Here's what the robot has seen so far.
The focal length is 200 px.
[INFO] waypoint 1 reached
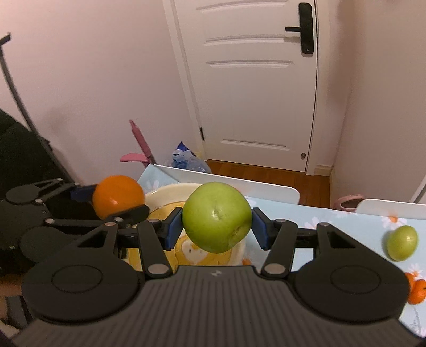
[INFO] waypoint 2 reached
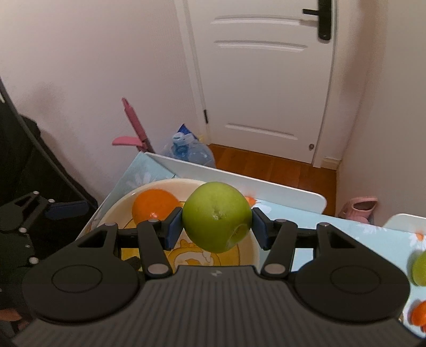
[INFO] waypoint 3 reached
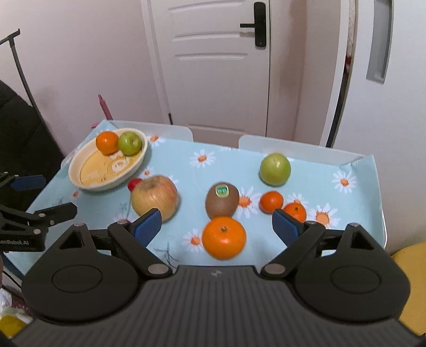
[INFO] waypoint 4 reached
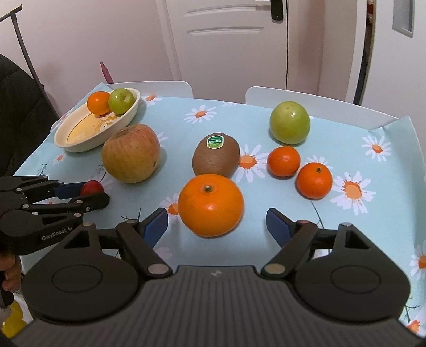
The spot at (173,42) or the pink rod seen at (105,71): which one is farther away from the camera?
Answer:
That would be the spot at (173,42).
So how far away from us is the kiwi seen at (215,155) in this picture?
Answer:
That's 20.3 centimeters.
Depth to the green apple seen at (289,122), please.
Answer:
The green apple seen at (289,122) sits about 22.2 centimeters away.
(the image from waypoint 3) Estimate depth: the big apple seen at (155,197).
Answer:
26.1 centimeters, roughly.
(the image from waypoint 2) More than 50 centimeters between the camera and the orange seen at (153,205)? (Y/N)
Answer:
N
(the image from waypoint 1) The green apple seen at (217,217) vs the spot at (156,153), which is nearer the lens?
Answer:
The green apple seen at (217,217) is closer.
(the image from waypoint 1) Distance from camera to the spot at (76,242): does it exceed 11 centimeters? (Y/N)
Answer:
N
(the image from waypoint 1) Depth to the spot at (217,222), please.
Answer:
Depth: 11.5 centimeters.
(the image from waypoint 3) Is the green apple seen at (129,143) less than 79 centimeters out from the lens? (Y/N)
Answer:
Y
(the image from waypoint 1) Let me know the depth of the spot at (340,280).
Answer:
The camera is 4.4 centimeters from the spot at (340,280).
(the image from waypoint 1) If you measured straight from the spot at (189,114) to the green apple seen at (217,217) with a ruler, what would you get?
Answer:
About 130.7 centimeters apart.
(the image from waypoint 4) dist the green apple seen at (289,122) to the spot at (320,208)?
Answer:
Estimated: 10.6 centimeters.
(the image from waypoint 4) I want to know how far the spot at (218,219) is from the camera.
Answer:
15.2 centimeters.
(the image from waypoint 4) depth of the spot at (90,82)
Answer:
About 78.3 centimeters.
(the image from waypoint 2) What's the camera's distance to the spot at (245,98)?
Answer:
Roughly 112.1 centimeters.
